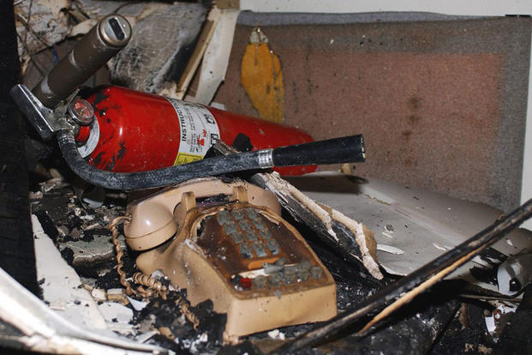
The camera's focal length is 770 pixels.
Tell me how far into the scene the red fire extinguisher seen at (157, 128) sits, measured from the camera. Answer: 113.3 cm
Could you check which is nearer to the camera, the beige telephone seen at (232, 255) or the surface at (236, 19)? Answer: The beige telephone seen at (232, 255)
Okay, the surface at (349, 39) versus the black rubber hose seen at (217, 164): which one's closer to the camera? Answer: The black rubber hose seen at (217, 164)
camera to the surface at (355, 120) distance pls Answer: 138.0 cm
